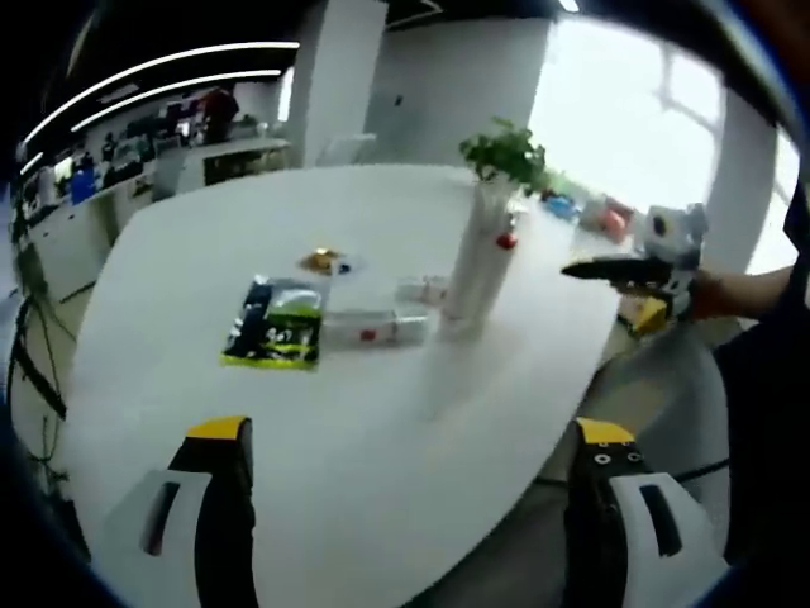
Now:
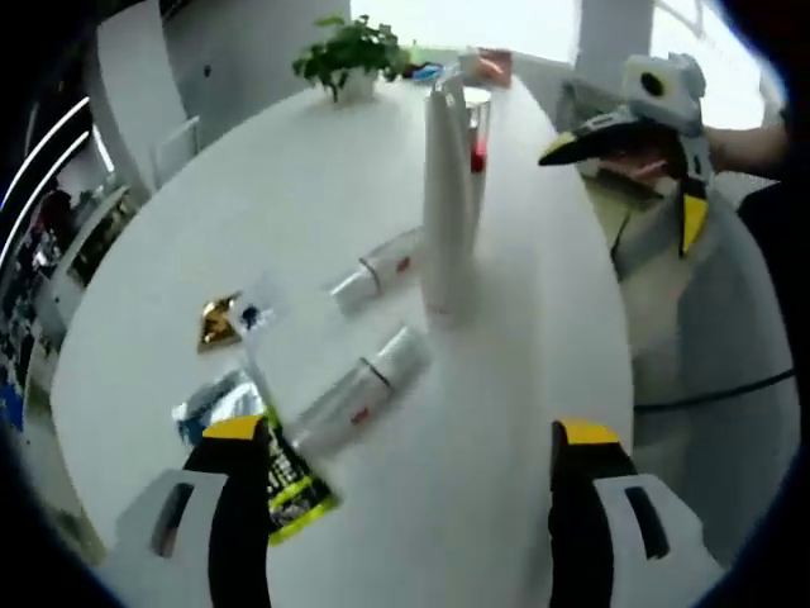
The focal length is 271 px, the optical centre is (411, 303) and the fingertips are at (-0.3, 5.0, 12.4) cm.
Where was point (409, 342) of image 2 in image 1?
[423, 324]
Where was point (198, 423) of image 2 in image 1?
[269, 290]
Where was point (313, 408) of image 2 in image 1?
[344, 314]
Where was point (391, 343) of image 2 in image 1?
[412, 318]
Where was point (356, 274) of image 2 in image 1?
[417, 282]
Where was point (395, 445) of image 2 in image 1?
[372, 365]
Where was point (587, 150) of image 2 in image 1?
[601, 272]
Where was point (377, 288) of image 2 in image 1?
[423, 296]
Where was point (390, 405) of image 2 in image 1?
[387, 348]
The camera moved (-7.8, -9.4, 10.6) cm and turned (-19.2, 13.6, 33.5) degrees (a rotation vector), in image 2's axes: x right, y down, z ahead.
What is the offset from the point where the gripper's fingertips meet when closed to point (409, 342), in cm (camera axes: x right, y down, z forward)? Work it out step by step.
In image 1: (423, 324)
Lens distortion: small
With the camera's turn undone = (423, 324) rotated by (19.2, -13.6, -33.5) degrees = (344, 245)
Disparity in y = 245 - 342 = -97 px
Pixels from centre = 245 - 303 = -58 px
Depth = (focal length * move down - pixels from centre * move ahead) / disparity = (271 * (-9.4) - (-58) * 10.6) / (-97) = (-2547.4 - (-614.8)) / (-97) = -1932.6 / (-97) = 19.9 cm
Right of the camera = (x - centre x) * depth / focal length = (409 - 411) * 19.9 / 271 = -0.1 cm
Down from the camera = (y - centre y) * depth / focal length = (342 - 303) * 19.9 / 271 = 2.9 cm
Offset = (right, down, depth) - fingertips = (-0.1, 2.9, 19.9) - (-0.3, 5.0, 12.4) = (0.2, -2.1, 7.5) cm
Between the fingers? no
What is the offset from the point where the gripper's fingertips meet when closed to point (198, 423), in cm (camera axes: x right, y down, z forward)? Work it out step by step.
In image 1: (269, 290)
Lens distortion: too large to triangulate
Estimated depth ~ 17.3 cm
Right of the camera ~ -19.9 cm
Down from the camera ~ 11.2 cm
Offset = (right, down, depth) - fingertips = (-19.9, 11.2, 17.3) - (-0.3, 5.0, 12.4) = (-19.6, 6.2, 4.9) cm
Between the fingers? no
